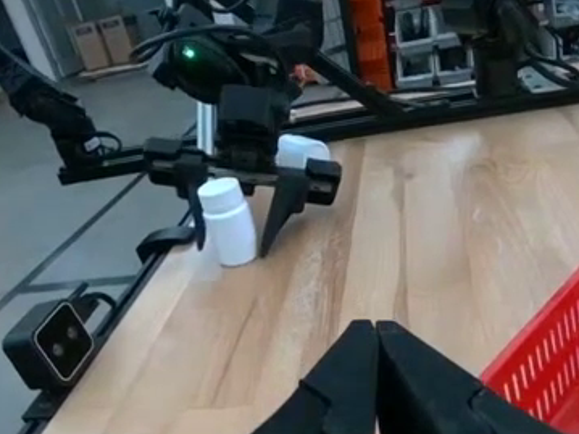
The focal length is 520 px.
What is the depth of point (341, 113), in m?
0.727
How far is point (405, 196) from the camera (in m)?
0.518
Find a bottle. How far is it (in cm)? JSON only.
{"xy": [223, 200], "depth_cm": 44.9}
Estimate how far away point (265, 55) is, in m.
0.501
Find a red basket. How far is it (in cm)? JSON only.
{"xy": [563, 371], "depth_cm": 26.0}
